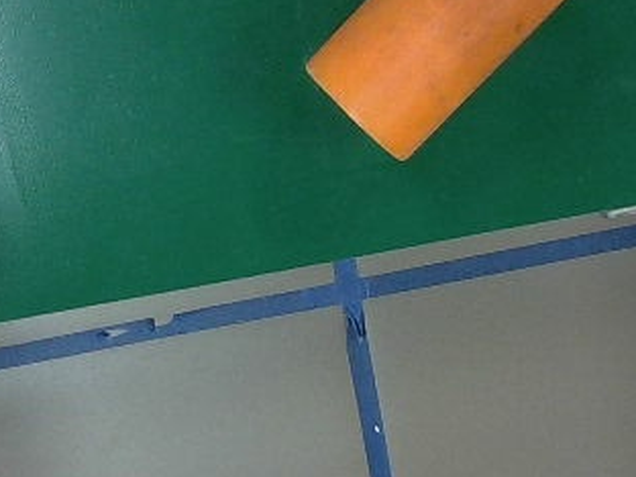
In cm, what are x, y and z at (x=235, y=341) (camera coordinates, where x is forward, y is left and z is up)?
(41.9, 3.6, -4.5)

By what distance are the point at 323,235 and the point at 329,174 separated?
0.072 ft

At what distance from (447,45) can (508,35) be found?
21mm

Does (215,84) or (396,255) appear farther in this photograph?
(396,255)

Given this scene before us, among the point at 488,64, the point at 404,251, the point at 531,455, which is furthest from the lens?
the point at 531,455

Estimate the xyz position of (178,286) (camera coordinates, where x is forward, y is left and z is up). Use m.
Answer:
(0.341, 0.050, -0.017)

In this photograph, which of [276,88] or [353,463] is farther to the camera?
[353,463]

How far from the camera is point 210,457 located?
43.3 centimetres

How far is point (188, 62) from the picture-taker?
325mm

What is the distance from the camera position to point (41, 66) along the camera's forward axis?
0.324 m

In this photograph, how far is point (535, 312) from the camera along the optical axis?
16.56 inches

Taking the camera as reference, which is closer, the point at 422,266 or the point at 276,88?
the point at 276,88

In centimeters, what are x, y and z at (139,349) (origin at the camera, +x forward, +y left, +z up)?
(41.8, 7.9, -4.9)

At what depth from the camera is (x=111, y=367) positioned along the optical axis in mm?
420

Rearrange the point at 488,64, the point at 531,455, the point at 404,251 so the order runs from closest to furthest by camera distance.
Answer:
the point at 488,64, the point at 404,251, the point at 531,455

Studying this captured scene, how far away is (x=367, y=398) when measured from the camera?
0.428m

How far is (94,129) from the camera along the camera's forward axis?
12.96 inches

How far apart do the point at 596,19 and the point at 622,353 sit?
0.168 metres

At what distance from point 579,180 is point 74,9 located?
0.185 metres

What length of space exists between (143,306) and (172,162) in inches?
3.97

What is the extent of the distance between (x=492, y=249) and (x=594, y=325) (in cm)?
5.9

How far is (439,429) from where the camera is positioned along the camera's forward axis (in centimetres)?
43.3

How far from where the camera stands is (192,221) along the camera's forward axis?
33.7 centimetres
